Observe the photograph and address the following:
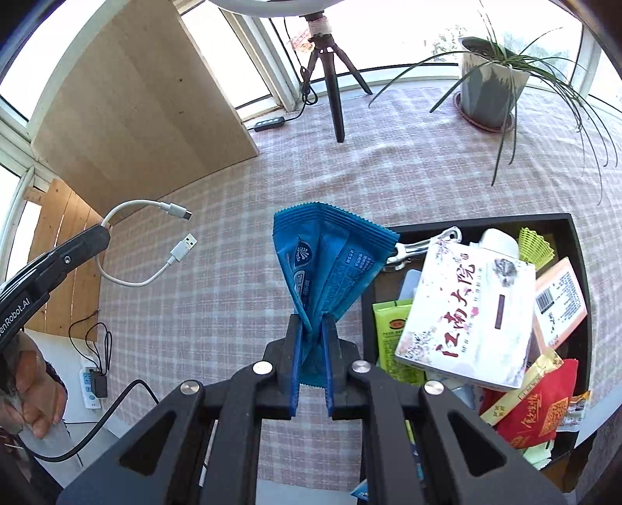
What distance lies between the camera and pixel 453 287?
0.597ft

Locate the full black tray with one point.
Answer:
(574, 248)

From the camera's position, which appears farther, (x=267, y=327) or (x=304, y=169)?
(x=304, y=169)

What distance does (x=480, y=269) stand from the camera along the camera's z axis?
0.588ft

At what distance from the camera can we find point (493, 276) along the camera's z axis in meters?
0.171

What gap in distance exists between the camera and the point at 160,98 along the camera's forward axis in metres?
0.280

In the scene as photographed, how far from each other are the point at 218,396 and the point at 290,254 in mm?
68

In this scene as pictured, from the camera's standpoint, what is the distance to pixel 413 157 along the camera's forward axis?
1.060 ft

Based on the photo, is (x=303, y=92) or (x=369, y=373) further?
(x=303, y=92)

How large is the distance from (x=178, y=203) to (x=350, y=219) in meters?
0.478

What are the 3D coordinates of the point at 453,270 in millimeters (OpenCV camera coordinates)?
(128, 11, 189)

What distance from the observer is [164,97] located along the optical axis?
280 mm

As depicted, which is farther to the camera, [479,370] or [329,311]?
[479,370]

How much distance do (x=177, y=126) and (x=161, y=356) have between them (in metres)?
0.425

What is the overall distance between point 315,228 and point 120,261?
63.2cm

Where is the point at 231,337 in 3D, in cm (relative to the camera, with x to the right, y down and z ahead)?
(-11.7, 11.5, 32.5)

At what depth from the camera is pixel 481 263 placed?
181 mm

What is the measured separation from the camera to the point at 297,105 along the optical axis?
43.8cm

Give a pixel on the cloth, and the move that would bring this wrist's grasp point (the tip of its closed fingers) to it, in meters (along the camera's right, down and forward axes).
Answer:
(233, 194), offset (-0.144, -0.152, 0.277)
